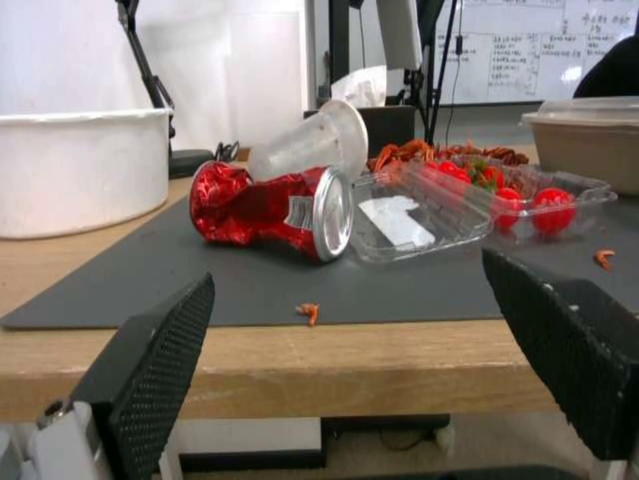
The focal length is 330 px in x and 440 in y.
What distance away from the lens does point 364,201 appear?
370 mm

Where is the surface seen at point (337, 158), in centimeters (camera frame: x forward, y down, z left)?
(40.0, -7.9, -2.6)

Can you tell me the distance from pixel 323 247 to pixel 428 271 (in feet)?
0.245

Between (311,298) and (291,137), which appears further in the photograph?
(291,137)

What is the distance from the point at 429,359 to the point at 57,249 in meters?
0.340

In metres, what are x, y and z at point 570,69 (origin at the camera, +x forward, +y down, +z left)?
(2.303, -0.941, -1.834)

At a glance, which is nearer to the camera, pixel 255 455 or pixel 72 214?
pixel 72 214

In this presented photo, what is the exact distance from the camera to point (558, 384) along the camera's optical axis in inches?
3.25

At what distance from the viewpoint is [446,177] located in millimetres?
324

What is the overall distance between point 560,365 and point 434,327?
91 mm

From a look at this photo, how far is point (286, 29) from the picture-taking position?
2.182ft

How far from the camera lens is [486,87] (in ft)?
7.670

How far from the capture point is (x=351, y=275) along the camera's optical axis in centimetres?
22.6

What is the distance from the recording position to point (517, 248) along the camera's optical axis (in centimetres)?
24.8

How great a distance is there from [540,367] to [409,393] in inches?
2.67

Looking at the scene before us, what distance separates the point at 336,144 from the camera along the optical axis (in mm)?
397

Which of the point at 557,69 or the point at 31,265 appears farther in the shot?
the point at 557,69
